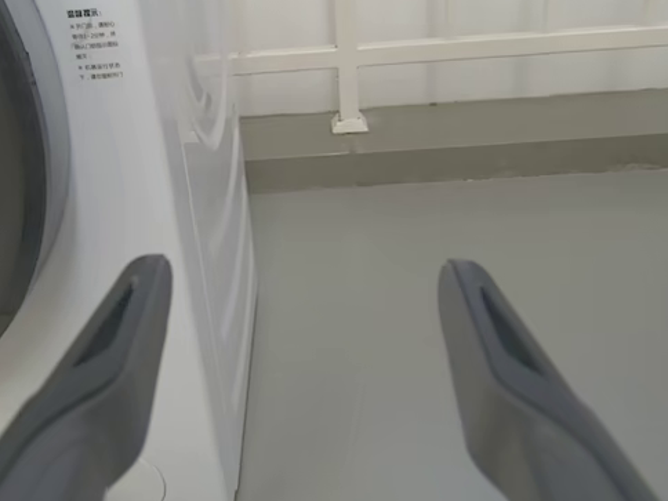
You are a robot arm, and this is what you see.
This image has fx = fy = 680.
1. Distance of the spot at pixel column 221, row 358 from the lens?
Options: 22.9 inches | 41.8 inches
22.9 inches
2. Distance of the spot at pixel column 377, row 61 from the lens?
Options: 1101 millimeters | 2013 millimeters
1101 millimeters
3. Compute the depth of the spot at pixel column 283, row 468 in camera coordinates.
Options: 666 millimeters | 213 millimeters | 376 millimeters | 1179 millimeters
666 millimeters
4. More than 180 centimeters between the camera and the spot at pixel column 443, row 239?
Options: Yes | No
No
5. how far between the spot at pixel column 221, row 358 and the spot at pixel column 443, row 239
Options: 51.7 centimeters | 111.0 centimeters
51.7 centimeters
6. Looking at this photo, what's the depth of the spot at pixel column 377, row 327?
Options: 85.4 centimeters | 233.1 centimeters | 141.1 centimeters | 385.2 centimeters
85.4 centimeters
